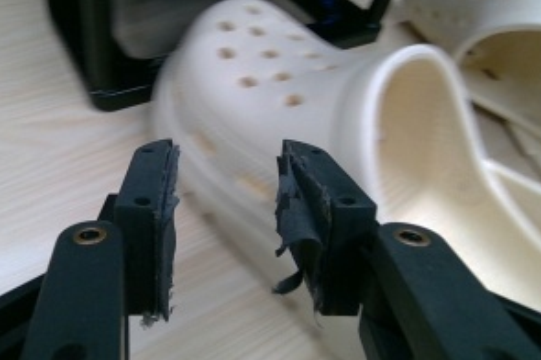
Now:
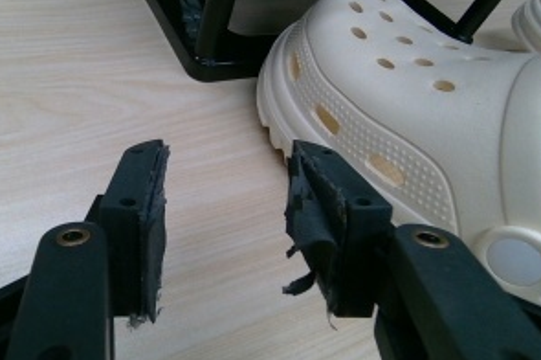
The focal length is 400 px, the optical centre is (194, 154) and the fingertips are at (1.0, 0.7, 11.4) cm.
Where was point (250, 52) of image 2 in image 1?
[148, 76]
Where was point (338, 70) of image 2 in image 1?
[204, 95]
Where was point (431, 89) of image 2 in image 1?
[280, 105]
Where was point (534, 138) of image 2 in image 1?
[357, 151]
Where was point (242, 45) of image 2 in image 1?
[141, 70]
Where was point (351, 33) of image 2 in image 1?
[217, 55]
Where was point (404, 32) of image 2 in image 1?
[271, 45]
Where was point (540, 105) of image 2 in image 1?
[361, 115]
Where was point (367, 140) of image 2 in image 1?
[236, 158]
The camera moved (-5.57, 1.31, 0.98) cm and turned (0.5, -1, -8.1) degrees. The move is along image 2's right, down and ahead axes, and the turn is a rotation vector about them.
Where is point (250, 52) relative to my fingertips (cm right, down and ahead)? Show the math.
In image 1: (148, 76)
Lens distortion: small
With the camera's turn undone = (148, 76) rotated by (-0.5, 1, 8.1) degrees = (166, 75)
Shift in x = 166 - 250 = -84 px
Pixels from centre = 166 - 194 = -28 px
Depth = (focal length × move right - pixels from centre × move ahead) / shift = (400 × (-5.57) - (-28) × 0.98) / (-84) = (-2228 - (-27.44)) / (-84) = -2200.56 / (-84) = 26.2 cm
Right of the camera = (x - centre x) × depth / focal length = (250 - 194) × 26.2 / 400 = 3.7 cm
Down from the camera = (y - centre y) × depth / focal length = (52 - 154) × 26.2 / 400 = -6.7 cm
From the fingertips = (right, down, depth) - fingertips = (3.7, -6.7, 26.2) - (1.0, 0.7, 11.4) = (2.7, -7.4, 14.8) cm
Between the fingers? no
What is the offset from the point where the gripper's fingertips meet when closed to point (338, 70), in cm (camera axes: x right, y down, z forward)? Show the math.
In image 1: (204, 95)
Lens distortion: small
With the camera's turn undone = (204, 95) rotated by (-0.5, 1, 8.1) degrees = (219, 101)
Shift in x = 219 - 338 = -119 px
Pixels from centre = 219 - 194 = 25 px
Depth = (focal length × move right - pixels from centre × move ahead) / shift = (400 × (-5.57) - 25 × 0.98) / (-119) = (-2228 - 24.5) / (-119) = -2252.5 / (-119) = 18.9 cm
Right of the camera = (x - centre x) × depth / focal length = (338 - 194) × 18.9 / 400 = 6.8 cm
Down from the camera = (y - centre y) × depth / focal length = (70 - 154) × 18.9 / 400 = -4.0 cm
From the fingertips = (right, down, depth) - fingertips = (6.8, -4.0, 18.9) - (1.0, 0.7, 11.4) = (5.8, -4.7, 7.5) cm
Between the fingers? no
